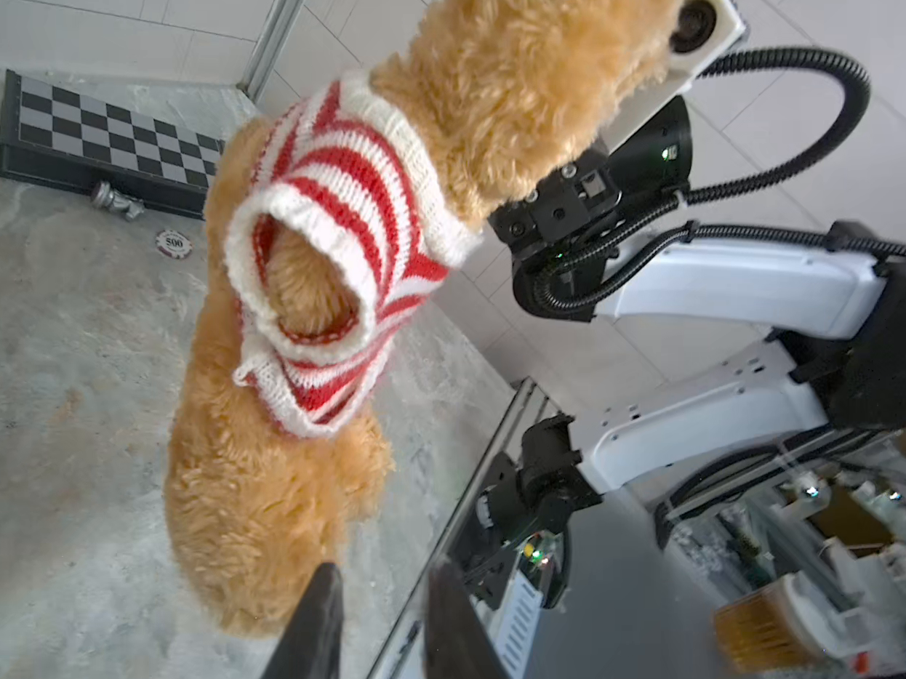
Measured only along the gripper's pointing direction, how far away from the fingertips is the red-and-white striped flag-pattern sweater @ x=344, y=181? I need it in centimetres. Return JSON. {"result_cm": 7.5}
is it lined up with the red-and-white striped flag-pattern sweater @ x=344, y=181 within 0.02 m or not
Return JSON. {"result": false}
